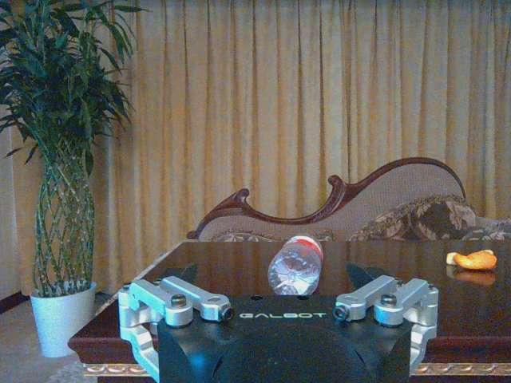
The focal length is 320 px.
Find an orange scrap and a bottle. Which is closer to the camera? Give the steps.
Orange scrap: pixel (475, 259), depth: about 51.3 cm
Bottle: pixel (297, 263), depth: about 38.2 cm
Compare the depths: 38.2 < 51.3
Closer to the camera: bottle
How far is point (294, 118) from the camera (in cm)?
244.0
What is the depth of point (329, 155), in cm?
242.0
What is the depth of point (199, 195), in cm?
248.4
